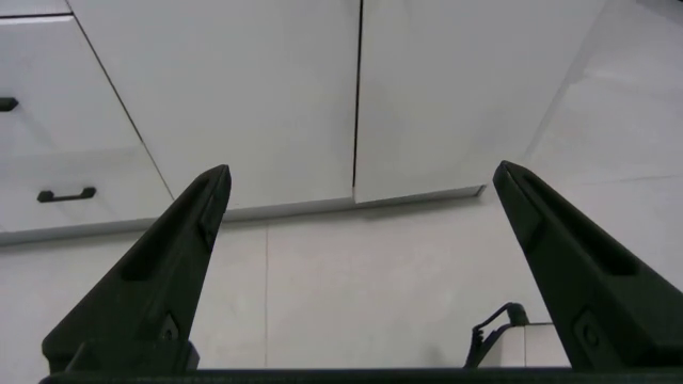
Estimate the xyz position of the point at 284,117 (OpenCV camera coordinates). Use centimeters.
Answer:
(-10.2, -14.5, 62.2)

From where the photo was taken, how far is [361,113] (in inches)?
24.66

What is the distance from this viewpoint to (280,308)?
74.6 cm

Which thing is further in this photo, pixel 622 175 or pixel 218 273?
pixel 622 175

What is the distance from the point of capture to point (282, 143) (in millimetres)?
661

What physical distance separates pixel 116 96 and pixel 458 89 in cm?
57.0

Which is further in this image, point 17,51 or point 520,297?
point 520,297

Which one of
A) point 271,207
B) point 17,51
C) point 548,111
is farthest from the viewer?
point 271,207

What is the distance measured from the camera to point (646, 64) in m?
1.526

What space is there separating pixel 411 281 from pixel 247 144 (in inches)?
18.27

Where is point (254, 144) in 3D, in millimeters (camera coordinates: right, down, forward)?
(-164, -102, 654)

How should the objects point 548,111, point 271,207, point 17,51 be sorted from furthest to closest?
point 271,207 > point 548,111 > point 17,51

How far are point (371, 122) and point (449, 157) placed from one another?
207 mm

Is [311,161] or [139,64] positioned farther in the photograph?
[311,161]

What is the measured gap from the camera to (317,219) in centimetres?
89.8

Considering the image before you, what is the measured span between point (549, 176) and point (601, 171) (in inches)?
7.01

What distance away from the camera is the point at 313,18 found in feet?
1.653

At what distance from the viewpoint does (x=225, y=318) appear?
2.399ft

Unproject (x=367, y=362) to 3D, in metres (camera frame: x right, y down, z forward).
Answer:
(0.051, 0.319, 0.680)

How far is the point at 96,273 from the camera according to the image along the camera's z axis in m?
0.793

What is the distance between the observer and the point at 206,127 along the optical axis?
0.612 m

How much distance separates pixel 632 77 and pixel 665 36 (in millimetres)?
554

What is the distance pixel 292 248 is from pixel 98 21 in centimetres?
56.4
